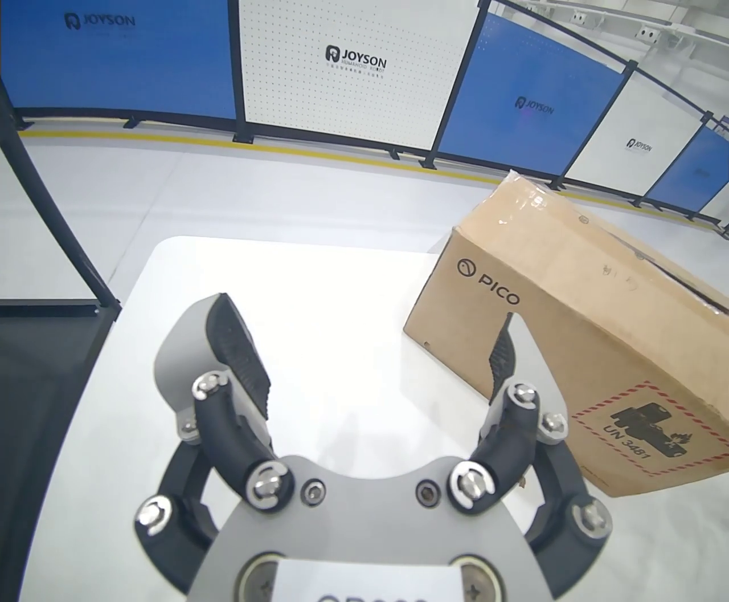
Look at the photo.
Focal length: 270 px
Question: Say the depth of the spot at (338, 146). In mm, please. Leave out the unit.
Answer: 2208

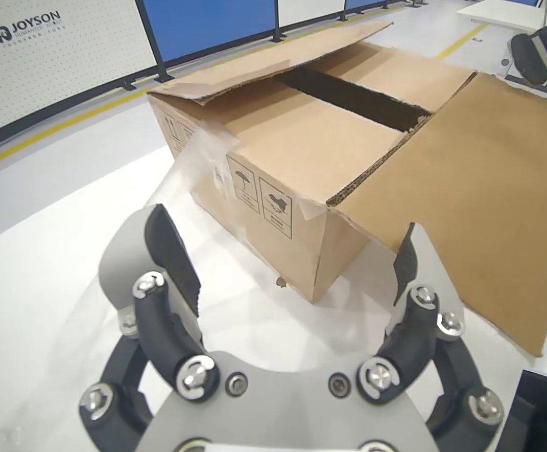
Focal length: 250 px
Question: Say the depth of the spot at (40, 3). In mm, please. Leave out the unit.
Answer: 1356

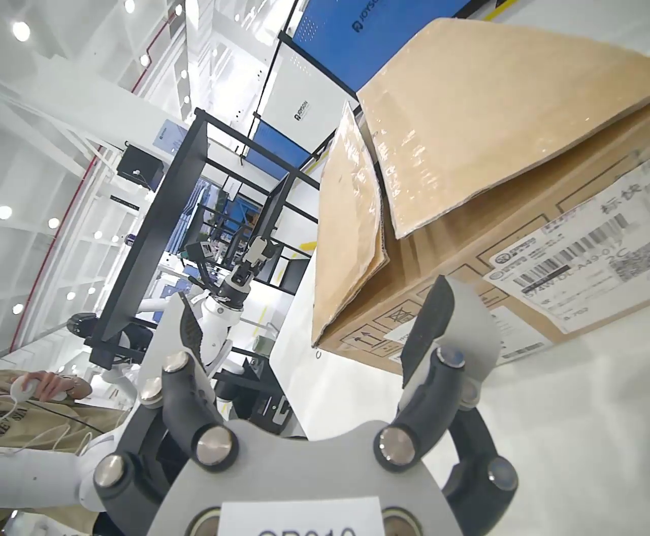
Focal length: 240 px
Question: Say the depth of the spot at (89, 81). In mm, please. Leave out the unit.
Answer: 2802

